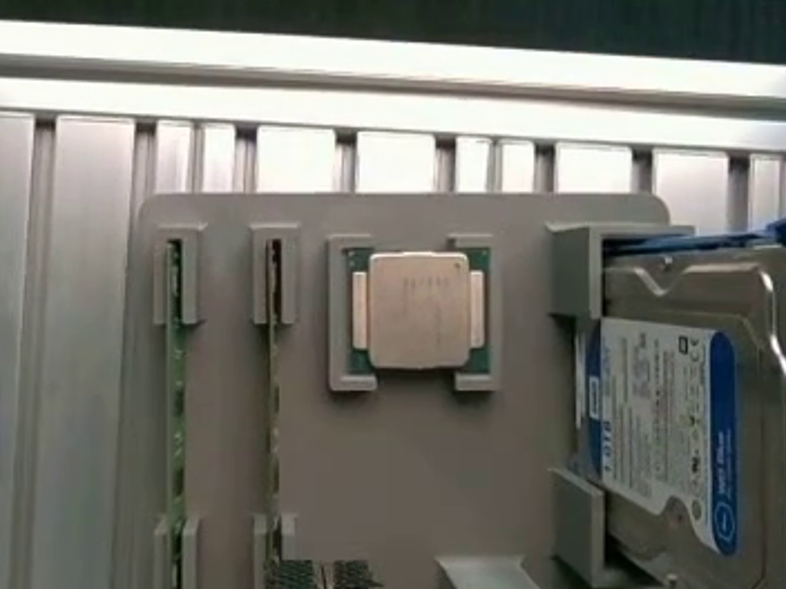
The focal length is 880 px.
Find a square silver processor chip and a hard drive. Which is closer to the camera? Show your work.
Square silver processor chip: at (420, 293), depth ≈ 32.8 cm
Hard drive: at (749, 474), depth ≈ 21.8 cm
Compare the depths: 21.8 < 32.8
Closer to the camera: hard drive
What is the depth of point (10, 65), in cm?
35.0
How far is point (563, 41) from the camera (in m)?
1.23
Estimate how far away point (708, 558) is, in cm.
23.7
